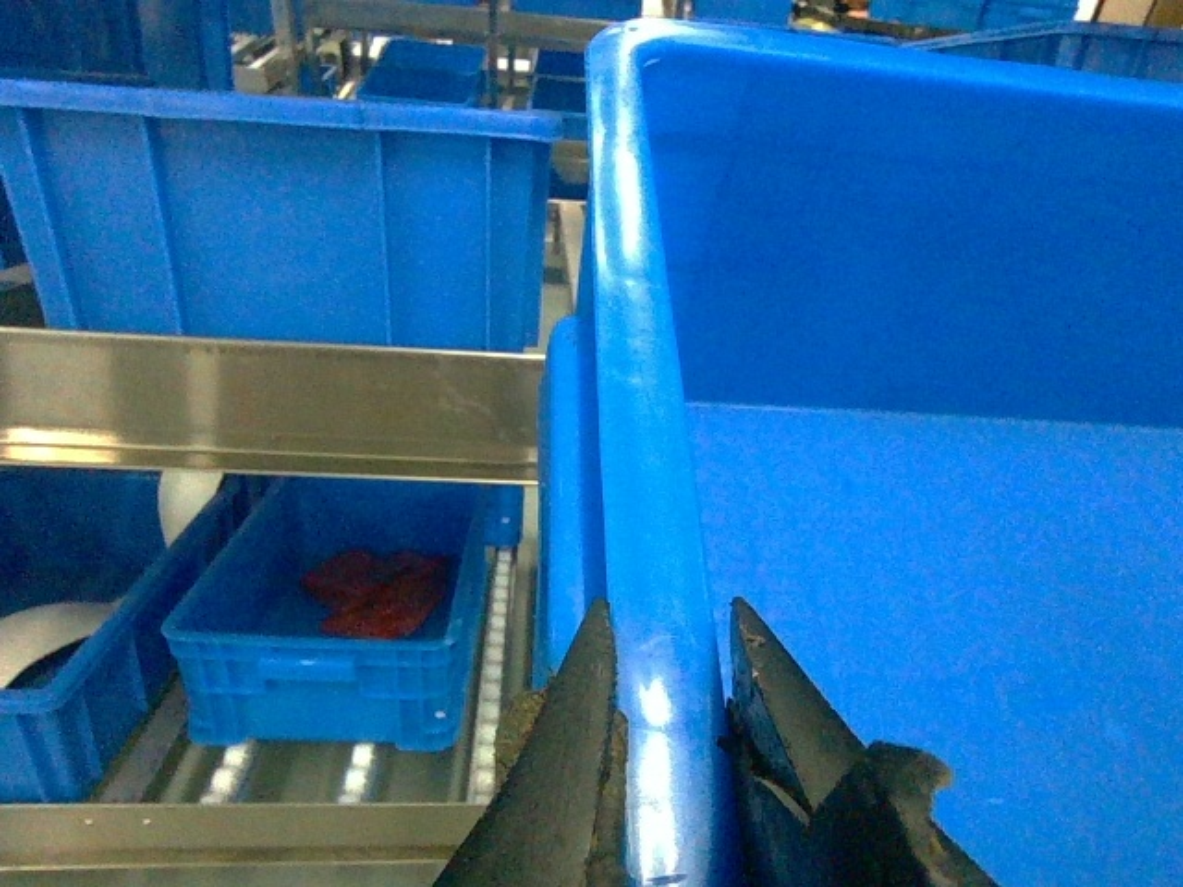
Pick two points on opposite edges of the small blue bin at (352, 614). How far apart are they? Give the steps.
True span ≈ 33.5 cm
Opposite edges: (178, 608), (481, 619)
Span in the image = √((481 - 178)² + (619 - 608)²) = 303 px
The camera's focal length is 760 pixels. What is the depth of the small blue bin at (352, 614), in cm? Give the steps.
Depth = focal length · true span / span in the image = 760 · 33.5 / 303 = 84.0 cm
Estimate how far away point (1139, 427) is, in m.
0.367
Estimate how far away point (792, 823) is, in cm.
6.9
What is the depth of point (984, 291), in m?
0.293
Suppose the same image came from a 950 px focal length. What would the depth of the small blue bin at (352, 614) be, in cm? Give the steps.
Depth = focal length · true span / span in the image = 950 · 33.5 / 303 = 105.0 cm
